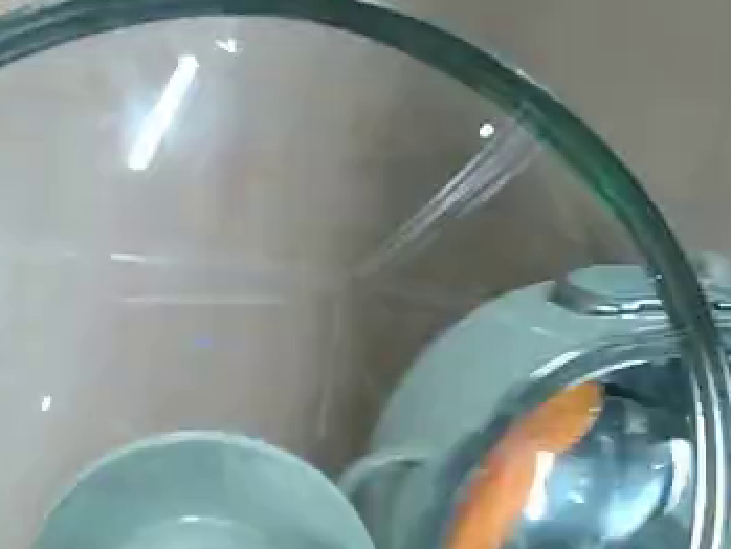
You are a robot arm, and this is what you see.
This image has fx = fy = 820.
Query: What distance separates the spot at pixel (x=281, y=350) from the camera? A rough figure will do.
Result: 450 mm.
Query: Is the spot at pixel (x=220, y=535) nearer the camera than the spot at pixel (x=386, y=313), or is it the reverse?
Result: The spot at pixel (x=220, y=535).
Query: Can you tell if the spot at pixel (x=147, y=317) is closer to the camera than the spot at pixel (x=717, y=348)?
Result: No.
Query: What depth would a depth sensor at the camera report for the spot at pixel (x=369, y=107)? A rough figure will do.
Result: 393 mm.
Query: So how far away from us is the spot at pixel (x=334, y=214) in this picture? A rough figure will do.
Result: 420 mm.
